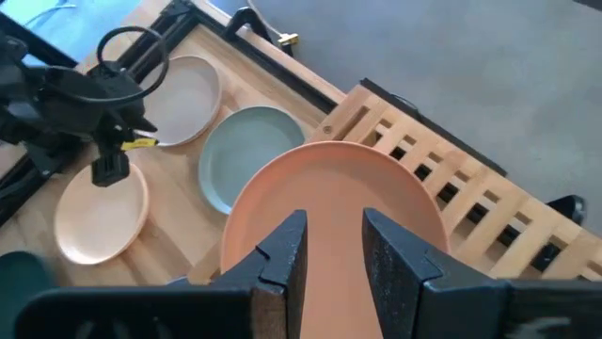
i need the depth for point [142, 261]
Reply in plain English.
Point [142, 261] sits 49.7 centimeters from the camera.

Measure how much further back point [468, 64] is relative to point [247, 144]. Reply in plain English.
The front-to-back separation from point [247, 144] back to point [468, 64] is 85.4 centimeters.

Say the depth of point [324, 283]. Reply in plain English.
The distance between the lens and point [324, 283] is 25.8 centimeters.

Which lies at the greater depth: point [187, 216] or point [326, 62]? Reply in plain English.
Looking at point [187, 216] and point [326, 62], the one further back is point [326, 62].

